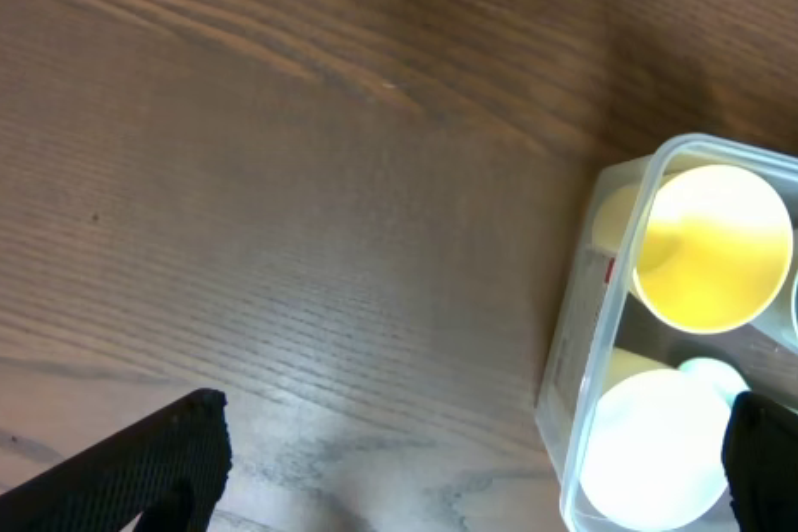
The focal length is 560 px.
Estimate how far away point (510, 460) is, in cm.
33.6
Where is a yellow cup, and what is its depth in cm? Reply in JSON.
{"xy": [711, 272], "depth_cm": 28.6}
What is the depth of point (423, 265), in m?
0.32
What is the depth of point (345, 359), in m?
0.32
